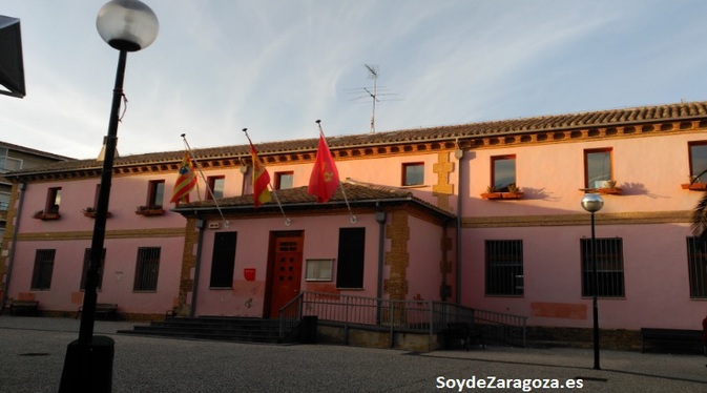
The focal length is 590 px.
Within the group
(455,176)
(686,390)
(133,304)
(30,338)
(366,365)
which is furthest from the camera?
(133,304)

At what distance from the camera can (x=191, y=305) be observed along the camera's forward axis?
1891 centimetres

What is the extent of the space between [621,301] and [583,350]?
201 centimetres

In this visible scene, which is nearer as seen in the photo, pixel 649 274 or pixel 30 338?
pixel 30 338

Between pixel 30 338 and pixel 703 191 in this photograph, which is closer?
pixel 30 338

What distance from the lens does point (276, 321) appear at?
54.4ft

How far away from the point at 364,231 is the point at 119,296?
1251 cm

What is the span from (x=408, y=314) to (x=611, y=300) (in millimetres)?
6269

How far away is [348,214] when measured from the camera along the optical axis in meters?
17.8

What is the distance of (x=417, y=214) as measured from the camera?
58.0 feet

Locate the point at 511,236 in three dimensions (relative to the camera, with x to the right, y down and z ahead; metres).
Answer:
(5.11, 1.31, 19.08)

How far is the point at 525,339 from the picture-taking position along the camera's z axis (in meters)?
17.1

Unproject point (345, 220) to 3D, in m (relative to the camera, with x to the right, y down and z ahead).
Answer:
(-0.25, 0.71, 17.77)

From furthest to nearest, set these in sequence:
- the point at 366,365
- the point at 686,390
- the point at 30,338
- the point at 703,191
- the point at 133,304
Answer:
the point at 133,304
the point at 703,191
the point at 30,338
the point at 366,365
the point at 686,390

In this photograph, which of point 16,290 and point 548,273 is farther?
point 16,290

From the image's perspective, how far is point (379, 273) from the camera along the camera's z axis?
1664 cm

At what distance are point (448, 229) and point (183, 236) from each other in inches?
426

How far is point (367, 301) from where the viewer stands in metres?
16.5

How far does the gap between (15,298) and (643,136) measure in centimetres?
2604

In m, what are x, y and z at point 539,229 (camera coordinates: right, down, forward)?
(5.92, 1.05, 18.75)

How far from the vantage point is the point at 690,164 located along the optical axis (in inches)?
686

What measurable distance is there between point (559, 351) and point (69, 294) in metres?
19.9

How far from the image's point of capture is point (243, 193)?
23438mm
